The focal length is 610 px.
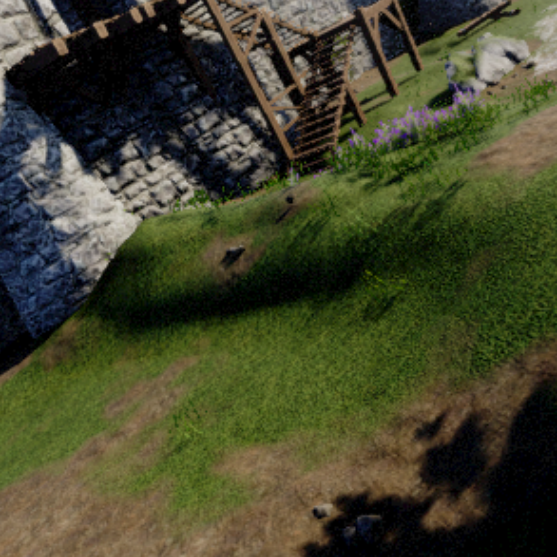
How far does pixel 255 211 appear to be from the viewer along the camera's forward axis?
13504mm

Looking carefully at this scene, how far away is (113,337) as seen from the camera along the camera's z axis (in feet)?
45.7

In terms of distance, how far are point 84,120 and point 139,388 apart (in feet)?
28.8

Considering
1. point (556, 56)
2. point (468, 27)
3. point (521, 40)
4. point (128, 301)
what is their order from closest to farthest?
point (128, 301)
point (556, 56)
point (521, 40)
point (468, 27)

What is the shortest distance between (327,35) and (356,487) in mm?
18937

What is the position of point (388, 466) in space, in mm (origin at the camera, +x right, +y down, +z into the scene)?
(1166, 1977, 6325)

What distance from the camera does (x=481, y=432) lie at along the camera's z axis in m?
5.80

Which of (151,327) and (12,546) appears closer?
(12,546)

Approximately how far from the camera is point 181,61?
63.7 ft

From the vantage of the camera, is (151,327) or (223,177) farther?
(223,177)

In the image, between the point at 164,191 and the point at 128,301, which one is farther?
the point at 164,191

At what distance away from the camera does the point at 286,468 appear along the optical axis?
23.7ft

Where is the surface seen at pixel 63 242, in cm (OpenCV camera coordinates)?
(-517, -86, 1490)

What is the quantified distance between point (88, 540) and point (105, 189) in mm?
10398

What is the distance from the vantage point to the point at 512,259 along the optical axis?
749cm

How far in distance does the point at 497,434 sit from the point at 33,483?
774cm

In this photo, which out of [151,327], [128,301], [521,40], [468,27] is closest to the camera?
[151,327]

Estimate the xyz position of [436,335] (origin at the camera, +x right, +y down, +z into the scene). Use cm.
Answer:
(202, 73, 767)

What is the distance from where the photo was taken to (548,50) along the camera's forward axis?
1840 cm

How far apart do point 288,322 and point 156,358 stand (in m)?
3.34

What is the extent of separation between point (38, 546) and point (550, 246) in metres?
7.55

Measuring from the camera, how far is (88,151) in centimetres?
1667

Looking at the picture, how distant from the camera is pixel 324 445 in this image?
727 cm
